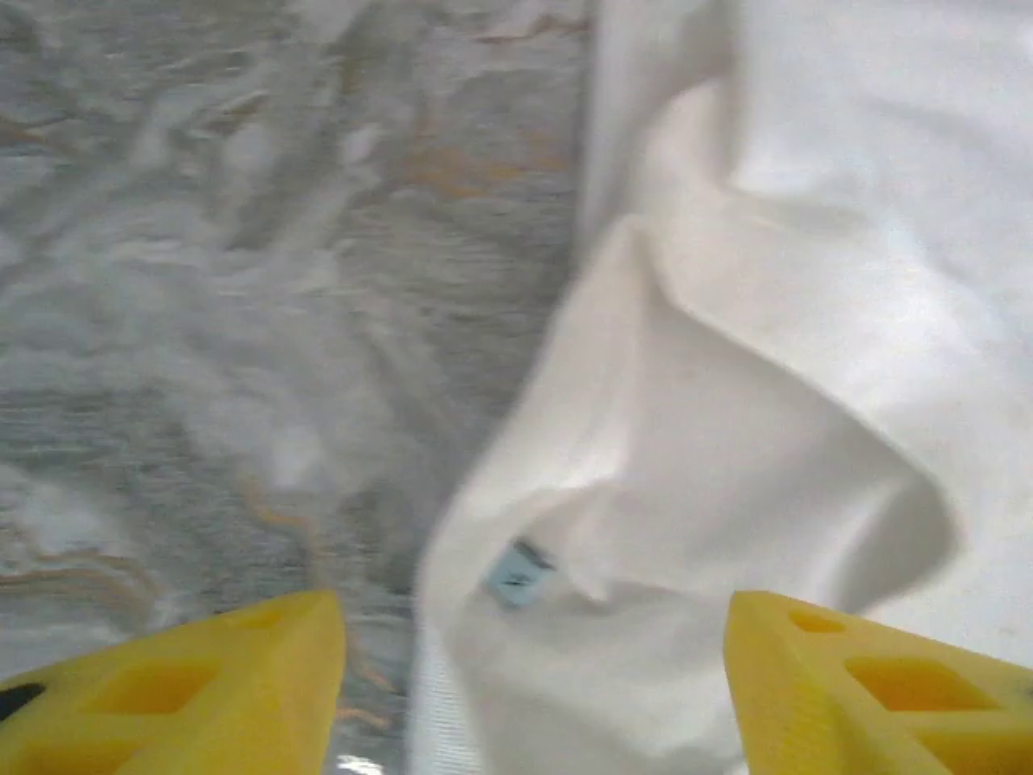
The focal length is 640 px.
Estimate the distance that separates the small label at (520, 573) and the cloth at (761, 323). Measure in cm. My estimate is 8.3 cm.
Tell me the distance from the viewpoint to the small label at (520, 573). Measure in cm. Close to 15.7 cm.
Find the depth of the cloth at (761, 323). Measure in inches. Roughly 5.6 in.
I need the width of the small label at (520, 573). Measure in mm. 16 mm, roughly.
